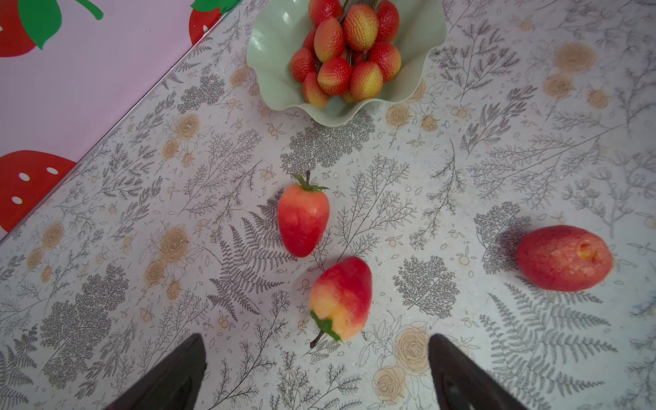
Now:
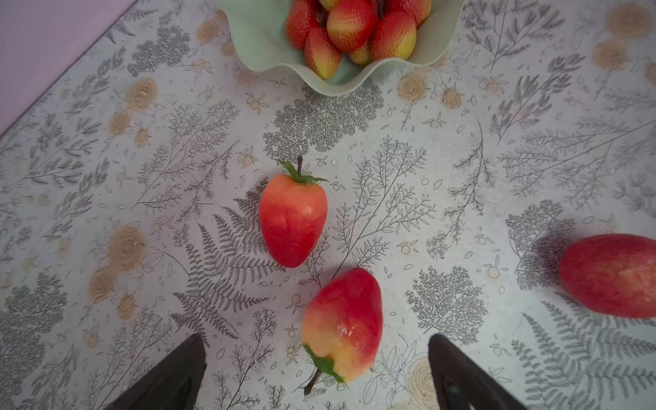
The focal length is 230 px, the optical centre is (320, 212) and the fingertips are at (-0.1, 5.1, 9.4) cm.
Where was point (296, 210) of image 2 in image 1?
[305, 210]
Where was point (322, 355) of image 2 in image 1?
[323, 317]
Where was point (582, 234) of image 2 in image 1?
[537, 228]
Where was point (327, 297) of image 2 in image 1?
[328, 275]
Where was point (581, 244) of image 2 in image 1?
[530, 235]
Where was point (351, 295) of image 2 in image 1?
[346, 274]
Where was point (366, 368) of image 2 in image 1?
[358, 330]
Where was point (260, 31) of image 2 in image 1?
[278, 78]
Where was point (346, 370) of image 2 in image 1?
[341, 329]
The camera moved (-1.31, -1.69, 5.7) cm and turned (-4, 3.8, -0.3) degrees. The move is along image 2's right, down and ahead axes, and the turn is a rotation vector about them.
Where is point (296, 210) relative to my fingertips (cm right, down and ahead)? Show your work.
In image 1: (305, 210)
Lens distortion: small
Corrected for the turn = (305, 210) rotated by (4, -3.8, 0.3) degrees = (290, 194)
Shift in y = 194 - 210 = -16 px
Pixels from centre = 194 - 212 = -18 px
Depth = (focal length * move down - pixels from centre * move ahead) / shift = (230 * (-1.69) - (-18) * 5.7) / (-16) = (-388.7 - (-102.6)) / (-16) = -286.1 / (-16) = 17.9 cm
Right of the camera = (x - centre x) * depth / focal length = (296 - 320) * 17.9 / 230 = -1.9 cm
Down from the camera = (y - centre y) * depth / focal length = (210 - 212) * 17.9 / 230 = -0.2 cm
From the fingertips = (right, down, depth) - fingertips = (-1.9, -0.2, 17.9) - (-0.1, 5.1, 9.4) = (-1.8, -5.3, 8.5) cm
Between the fingers? no
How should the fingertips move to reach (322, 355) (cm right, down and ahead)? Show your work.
In image 1: (323, 317)
Lens distortion: small
Corrected for the turn = (323, 317) rotated by (4, -3.8, 0.3) degrees = (307, 298)
Shift in y = 298 - 355 = -57 px
Pixels from centre = 298 - 212 = 86 px
Depth = (focal length * move down - pixels from centre * move ahead) / shift = (230 * (-1.69) - 86 * 5.7) / (-57) = (-388.7 - 490.2) / (-57) = -878.9 / (-57) = 15.4 cm
Right of the camera ≈ 0.1 cm
Down from the camera ≈ 9.0 cm
From the fingertips = (right, down, depth) - fingertips = (0.1, 9.0, 15.4) - (-0.1, 5.1, 9.4) = (0.2, 3.9, 6.0) cm
Between the fingers? no
